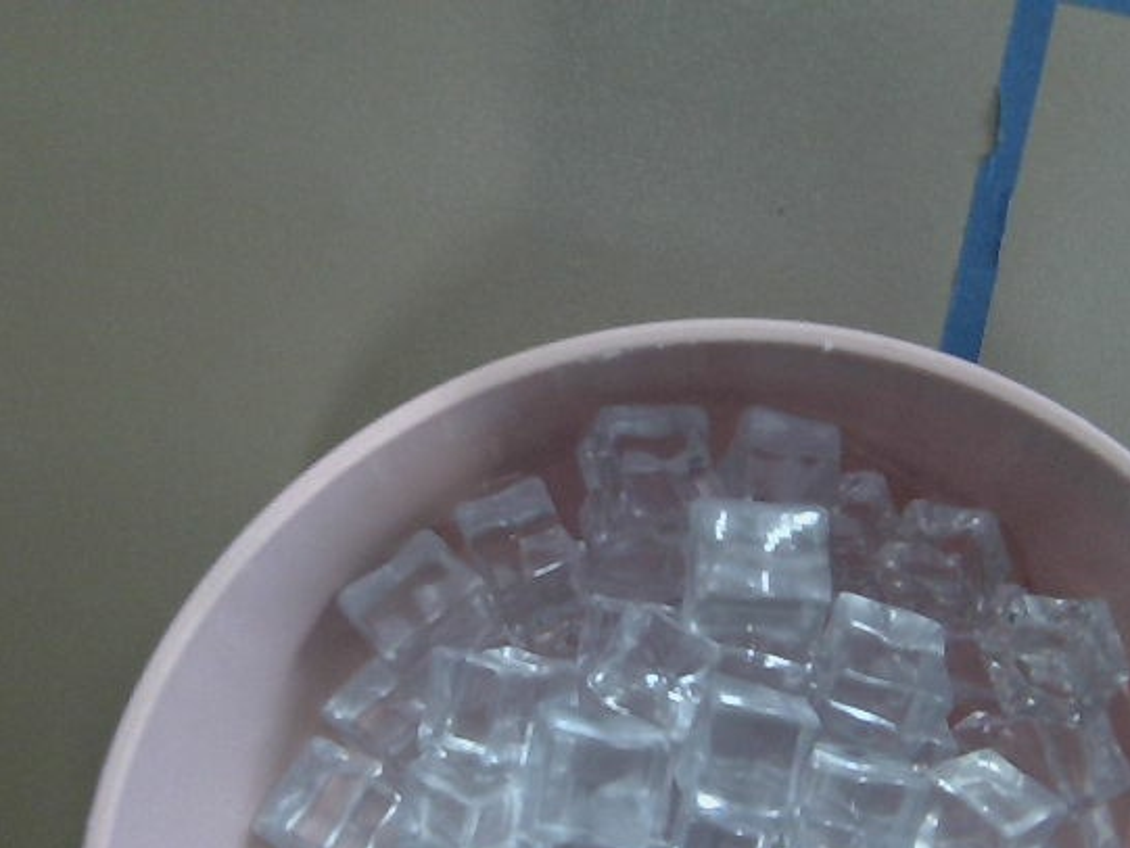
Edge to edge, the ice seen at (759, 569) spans 27 mm.
